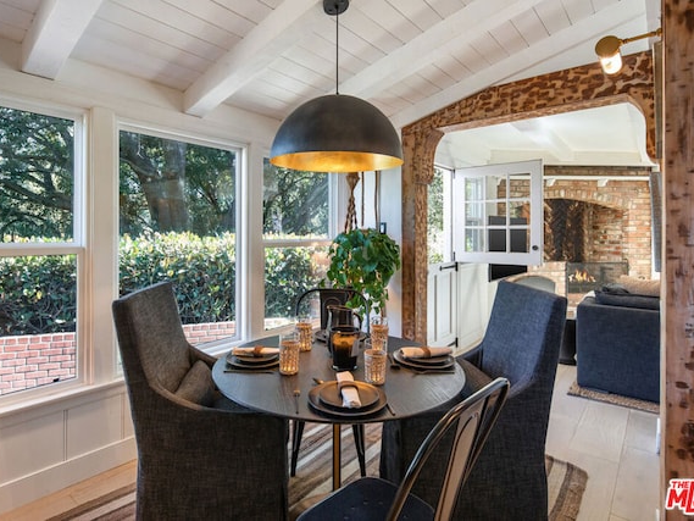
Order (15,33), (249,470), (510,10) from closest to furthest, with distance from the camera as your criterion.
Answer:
1. (249,470)
2. (15,33)
3. (510,10)

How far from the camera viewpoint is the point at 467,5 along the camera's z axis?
90.4 inches

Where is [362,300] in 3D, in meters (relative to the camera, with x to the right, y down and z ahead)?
(0.11, 0.28, 2.88)

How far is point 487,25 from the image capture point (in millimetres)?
2358

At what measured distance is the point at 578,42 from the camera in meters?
2.74

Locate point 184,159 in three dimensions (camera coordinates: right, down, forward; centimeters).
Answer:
(-107, -67, 271)

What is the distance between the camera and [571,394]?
11.3 feet

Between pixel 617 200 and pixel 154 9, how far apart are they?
6.64 m

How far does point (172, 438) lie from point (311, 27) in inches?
76.0

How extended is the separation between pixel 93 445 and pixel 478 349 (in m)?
2.14

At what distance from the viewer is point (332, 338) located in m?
1.75

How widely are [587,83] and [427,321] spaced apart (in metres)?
2.28

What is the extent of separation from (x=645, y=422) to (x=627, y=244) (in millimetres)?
4345

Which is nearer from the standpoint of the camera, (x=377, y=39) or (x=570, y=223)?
(x=377, y=39)

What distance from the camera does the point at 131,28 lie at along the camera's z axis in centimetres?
196

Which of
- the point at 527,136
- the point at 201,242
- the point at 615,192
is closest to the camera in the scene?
the point at 201,242

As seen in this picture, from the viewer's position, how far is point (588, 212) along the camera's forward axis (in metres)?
6.61

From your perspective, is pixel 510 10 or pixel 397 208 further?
pixel 397 208

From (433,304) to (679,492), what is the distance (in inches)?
127

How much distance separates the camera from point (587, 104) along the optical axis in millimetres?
2899

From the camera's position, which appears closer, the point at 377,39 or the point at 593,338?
the point at 377,39

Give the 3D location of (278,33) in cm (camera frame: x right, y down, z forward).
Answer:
(-33, -110, 201)

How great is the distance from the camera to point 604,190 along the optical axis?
6.32 meters
